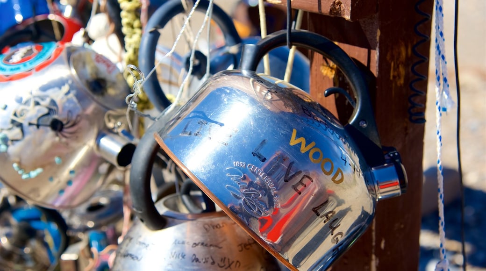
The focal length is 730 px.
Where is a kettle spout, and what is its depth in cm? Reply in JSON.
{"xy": [115, 148], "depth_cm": 88.8}
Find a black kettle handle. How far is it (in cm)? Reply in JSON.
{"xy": [332, 53], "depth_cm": 72.1}
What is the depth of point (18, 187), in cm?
88.7
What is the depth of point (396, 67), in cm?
79.8
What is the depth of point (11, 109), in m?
0.859
